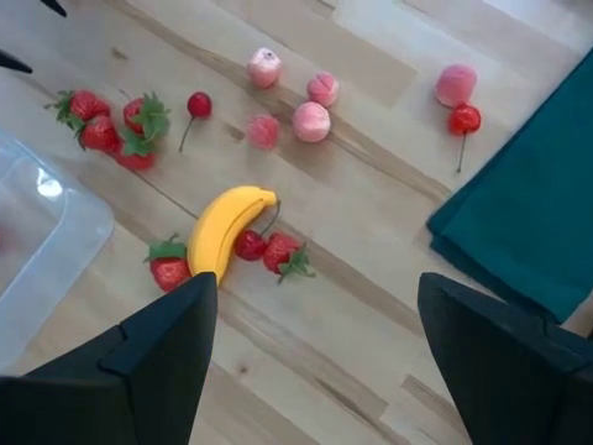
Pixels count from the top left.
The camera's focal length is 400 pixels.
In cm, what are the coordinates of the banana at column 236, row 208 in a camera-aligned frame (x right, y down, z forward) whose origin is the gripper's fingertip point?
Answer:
(-5.5, -2.9, 21.5)
